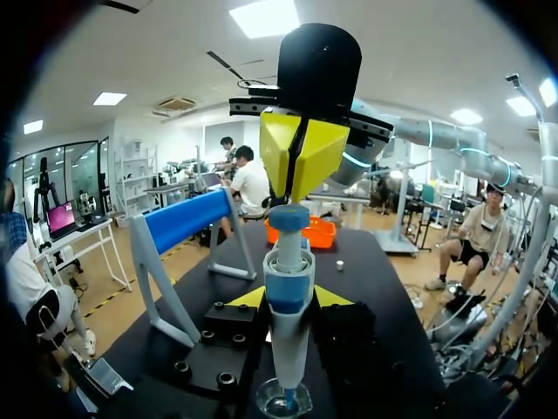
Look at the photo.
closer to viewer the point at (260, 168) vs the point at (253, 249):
the point at (253, 249)
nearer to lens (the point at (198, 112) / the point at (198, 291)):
the point at (198, 291)
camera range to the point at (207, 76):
7 feet
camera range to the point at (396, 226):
8 feet
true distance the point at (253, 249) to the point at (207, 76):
10 feet
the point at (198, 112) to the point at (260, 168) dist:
10 feet
